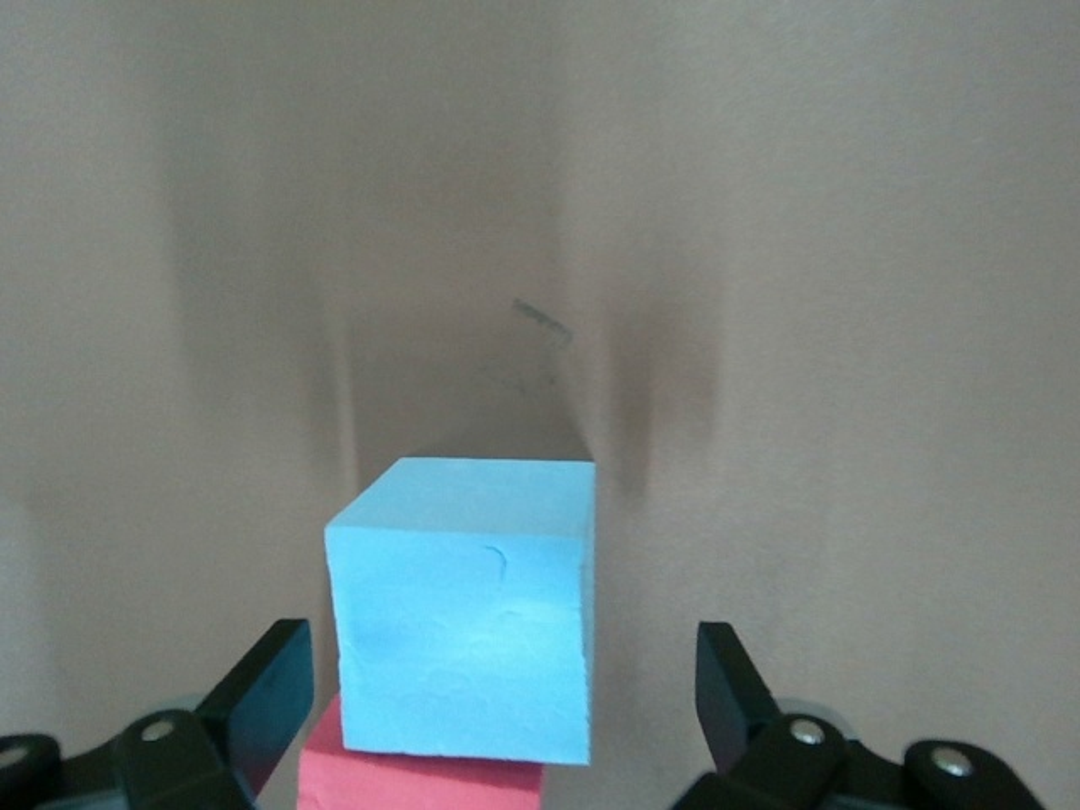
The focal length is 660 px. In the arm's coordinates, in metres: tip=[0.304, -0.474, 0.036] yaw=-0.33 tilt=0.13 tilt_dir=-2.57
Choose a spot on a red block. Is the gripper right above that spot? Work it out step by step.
Red block: pixel (422, 785)
Going straight down, the gripper lands at: (504, 659)
Offset right in the picture ≈ -0.017 m
Offset up in the picture ≈ -0.018 m
Picture right, in the arm's axes = (cos(yaw), sin(yaw)) = (cos(-0.33), sin(-0.33)) = (0.946, -0.324)
Picture up, in the arm's axes = (-sin(yaw), cos(yaw)) = (0.324, 0.946)
Move = offset right × picture right + offset up × picture up = -0.017 × (0.946, -0.324) + (-0.018) × (0.324, 0.946) = (-0.022, -0.012) m
New position = tip + move = (0.304, -0.474) + (-0.022, -0.012) = (0.282, -0.486) m
Distance to move = √((-0.022)² + (-0.012)²) = 0.025 m
Lined up (within 0.02 m)? 0.025 ≥ 0.02, so no
